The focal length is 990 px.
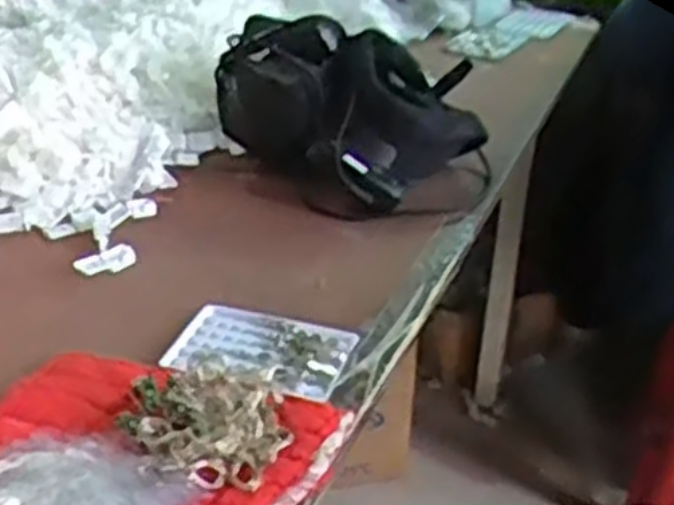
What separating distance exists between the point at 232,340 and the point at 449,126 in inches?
18.34

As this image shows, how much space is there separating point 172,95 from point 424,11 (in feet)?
2.35

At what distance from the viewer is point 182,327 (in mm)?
801

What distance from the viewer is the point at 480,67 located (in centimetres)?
168.3

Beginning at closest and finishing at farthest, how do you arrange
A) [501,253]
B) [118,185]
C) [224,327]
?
[224,327] → [118,185] → [501,253]

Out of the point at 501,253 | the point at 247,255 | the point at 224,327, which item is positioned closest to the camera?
the point at 224,327

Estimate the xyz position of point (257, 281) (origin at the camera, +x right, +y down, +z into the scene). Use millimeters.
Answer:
(-70, 26, 873)

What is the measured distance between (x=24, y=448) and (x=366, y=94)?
522 millimetres

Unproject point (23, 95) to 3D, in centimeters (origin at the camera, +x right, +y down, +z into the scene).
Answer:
(-33.1, -16.6, 102.7)

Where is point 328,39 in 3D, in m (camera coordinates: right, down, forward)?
(-0.010, -0.251, 1.165)

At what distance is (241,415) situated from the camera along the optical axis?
24.85 inches

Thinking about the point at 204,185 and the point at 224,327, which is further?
the point at 204,185

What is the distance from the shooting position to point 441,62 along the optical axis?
5.162ft

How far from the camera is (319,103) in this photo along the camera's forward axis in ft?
3.40

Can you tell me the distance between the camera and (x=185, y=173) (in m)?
1.06

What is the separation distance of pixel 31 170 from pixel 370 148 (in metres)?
0.34

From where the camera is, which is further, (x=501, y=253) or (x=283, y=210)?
(x=501, y=253)

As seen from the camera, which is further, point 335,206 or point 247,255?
point 335,206

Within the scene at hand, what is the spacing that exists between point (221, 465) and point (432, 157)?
0.64 metres

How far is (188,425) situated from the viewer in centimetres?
63.2

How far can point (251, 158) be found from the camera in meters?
1.10

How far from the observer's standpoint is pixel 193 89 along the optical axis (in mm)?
1172

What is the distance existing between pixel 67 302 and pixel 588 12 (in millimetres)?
1246
